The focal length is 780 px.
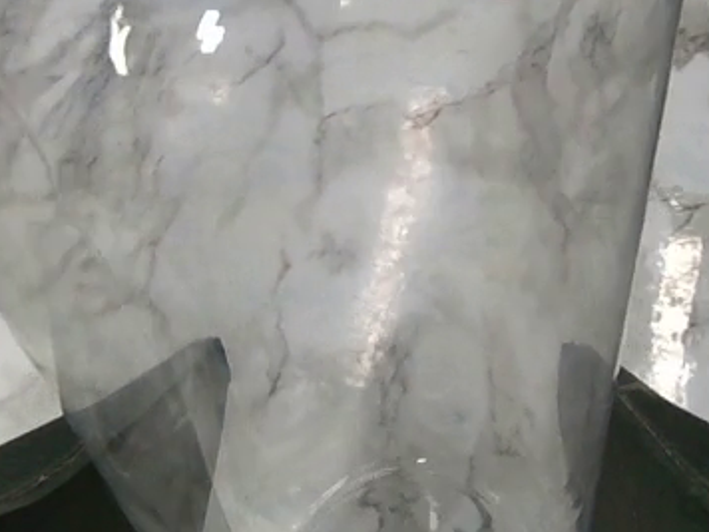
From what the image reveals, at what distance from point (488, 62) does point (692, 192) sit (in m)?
0.088

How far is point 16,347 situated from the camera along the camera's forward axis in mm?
272

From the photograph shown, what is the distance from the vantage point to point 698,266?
0.254 metres

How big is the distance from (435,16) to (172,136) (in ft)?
0.350

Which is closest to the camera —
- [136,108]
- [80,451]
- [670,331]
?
[80,451]

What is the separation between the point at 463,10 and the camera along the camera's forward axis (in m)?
0.292

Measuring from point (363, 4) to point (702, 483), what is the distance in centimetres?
25.2

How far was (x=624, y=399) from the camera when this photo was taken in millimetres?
106

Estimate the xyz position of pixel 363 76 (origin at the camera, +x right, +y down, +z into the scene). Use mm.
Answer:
(4, -70, 287)

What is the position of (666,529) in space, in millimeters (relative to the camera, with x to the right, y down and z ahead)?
(33, 28, 80)

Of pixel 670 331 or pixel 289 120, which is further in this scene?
pixel 289 120

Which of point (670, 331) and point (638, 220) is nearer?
point (670, 331)

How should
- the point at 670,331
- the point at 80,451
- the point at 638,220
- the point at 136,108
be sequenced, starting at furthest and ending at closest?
the point at 136,108, the point at 638,220, the point at 670,331, the point at 80,451

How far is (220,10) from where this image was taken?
296 millimetres

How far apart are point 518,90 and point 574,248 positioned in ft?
0.206

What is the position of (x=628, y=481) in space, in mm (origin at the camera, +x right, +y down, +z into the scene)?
(35, 27, 96)

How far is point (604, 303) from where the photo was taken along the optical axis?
0.853 feet

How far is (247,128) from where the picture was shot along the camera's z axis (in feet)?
0.930

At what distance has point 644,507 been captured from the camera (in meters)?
0.089

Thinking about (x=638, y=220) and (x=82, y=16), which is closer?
(x=638, y=220)

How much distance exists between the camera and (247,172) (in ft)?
0.914

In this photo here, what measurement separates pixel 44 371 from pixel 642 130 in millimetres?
229

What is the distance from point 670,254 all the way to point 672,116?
2.09 inches
